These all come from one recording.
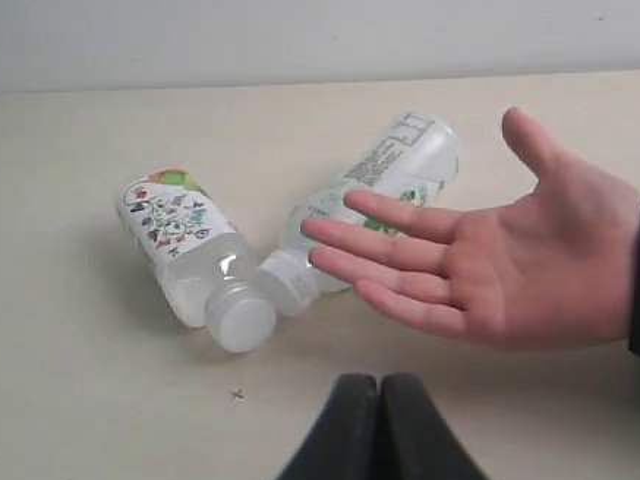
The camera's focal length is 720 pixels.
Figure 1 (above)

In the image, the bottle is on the left.
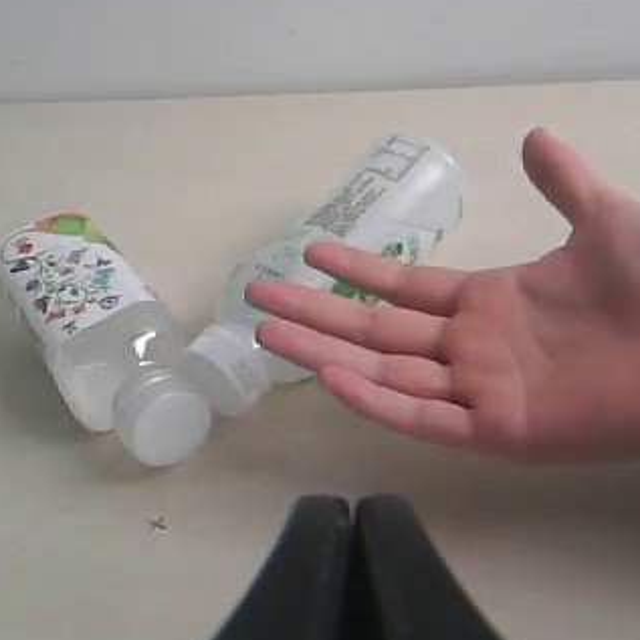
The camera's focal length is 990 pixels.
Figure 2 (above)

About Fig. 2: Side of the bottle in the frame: left.
